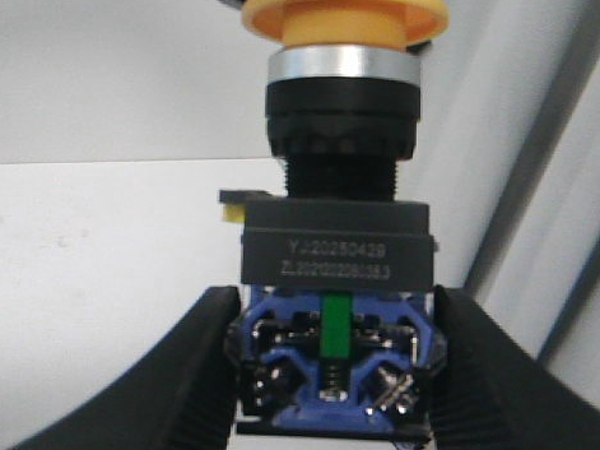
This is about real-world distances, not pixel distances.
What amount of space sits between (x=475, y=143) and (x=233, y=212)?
1.755 ft

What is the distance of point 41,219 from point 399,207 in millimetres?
734

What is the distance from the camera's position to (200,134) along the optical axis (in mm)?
905

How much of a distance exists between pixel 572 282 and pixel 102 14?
591mm

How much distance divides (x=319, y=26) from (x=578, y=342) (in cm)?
51.8

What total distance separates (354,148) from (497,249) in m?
0.552

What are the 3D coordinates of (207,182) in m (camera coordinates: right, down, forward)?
(-0.132, -0.060, 0.901)

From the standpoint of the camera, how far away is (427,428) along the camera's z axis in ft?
0.339

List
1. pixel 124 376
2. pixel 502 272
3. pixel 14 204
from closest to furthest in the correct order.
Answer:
pixel 124 376 < pixel 502 272 < pixel 14 204

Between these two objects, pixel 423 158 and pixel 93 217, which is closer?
pixel 423 158

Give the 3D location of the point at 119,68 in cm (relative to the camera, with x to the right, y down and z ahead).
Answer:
(-22.7, -19.7, 79.4)

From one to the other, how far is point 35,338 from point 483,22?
53.1 cm

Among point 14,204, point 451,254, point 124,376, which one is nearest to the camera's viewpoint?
point 124,376

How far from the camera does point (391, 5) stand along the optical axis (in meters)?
0.104

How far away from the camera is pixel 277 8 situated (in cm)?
11.0

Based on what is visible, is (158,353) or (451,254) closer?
(158,353)

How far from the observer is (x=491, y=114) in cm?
57.7

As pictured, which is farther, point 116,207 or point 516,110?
point 116,207

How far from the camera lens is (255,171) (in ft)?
3.129

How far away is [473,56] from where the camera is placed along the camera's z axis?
60.6 cm

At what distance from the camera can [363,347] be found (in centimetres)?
10.3

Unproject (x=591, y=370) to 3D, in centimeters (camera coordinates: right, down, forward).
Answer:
(24.5, 12.1, 52.8)

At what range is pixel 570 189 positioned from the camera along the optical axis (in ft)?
1.602
